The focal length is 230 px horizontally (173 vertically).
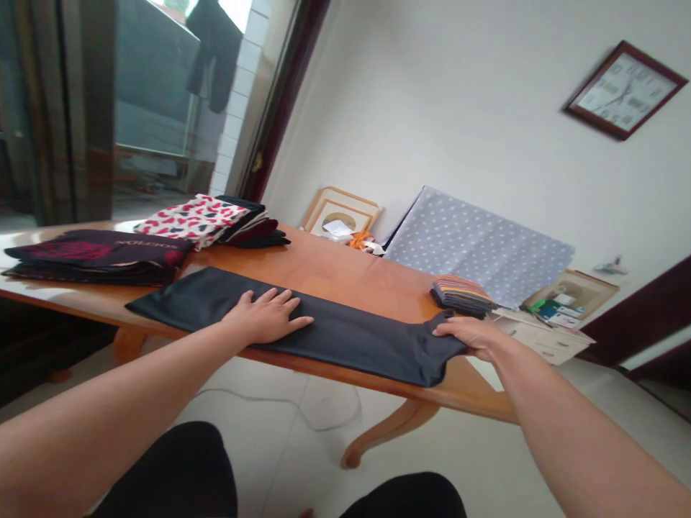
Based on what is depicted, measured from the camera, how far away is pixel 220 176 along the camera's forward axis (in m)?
1.516

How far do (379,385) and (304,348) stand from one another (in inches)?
6.06

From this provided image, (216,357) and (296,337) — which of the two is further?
(296,337)

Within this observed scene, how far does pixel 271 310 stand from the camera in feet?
1.319

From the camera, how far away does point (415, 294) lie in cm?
78.8

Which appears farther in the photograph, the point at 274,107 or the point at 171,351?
the point at 274,107

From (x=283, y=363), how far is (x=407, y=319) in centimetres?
33.5

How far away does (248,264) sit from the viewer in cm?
64.3

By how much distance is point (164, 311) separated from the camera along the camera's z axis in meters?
0.378

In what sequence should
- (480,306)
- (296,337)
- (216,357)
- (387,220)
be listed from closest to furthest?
(216,357), (296,337), (480,306), (387,220)

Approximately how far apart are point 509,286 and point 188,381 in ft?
6.816

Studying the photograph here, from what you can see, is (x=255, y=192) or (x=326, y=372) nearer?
(x=326, y=372)

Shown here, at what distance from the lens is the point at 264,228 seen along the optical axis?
756mm

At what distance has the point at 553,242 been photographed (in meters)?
1.478

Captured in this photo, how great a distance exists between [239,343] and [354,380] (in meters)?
0.208

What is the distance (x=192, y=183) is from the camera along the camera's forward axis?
169.2 centimetres

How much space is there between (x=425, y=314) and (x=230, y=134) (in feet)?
5.209

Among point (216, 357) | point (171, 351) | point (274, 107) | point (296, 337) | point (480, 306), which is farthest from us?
point (274, 107)

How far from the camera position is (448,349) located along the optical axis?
1.186ft

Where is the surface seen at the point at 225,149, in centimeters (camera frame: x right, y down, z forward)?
(-67.3, -83.2, 143.9)

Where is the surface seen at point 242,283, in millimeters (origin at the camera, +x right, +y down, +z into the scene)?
(-210, 69, 503)

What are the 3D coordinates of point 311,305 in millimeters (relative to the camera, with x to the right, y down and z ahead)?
(-72, 140, 517)

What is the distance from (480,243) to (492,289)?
0.536 meters
